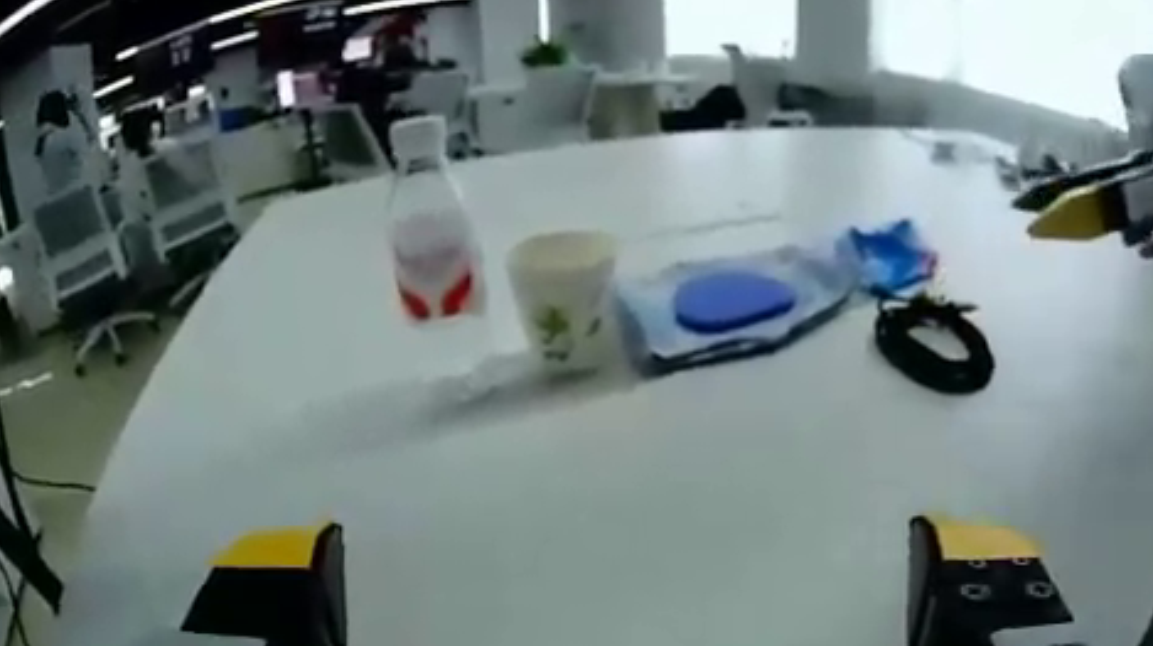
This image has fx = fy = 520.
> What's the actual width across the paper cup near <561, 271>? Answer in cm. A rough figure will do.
Roughly 6cm.
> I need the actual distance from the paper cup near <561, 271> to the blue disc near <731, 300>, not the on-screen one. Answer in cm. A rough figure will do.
Roughly 16cm.
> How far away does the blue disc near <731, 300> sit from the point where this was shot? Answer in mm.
Roughly 410mm.
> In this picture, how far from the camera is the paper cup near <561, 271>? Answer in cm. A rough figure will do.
Roughly 31cm.
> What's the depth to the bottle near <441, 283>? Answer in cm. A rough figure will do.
Roughly 29cm.
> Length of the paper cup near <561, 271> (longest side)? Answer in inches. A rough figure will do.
Roughly 4in.
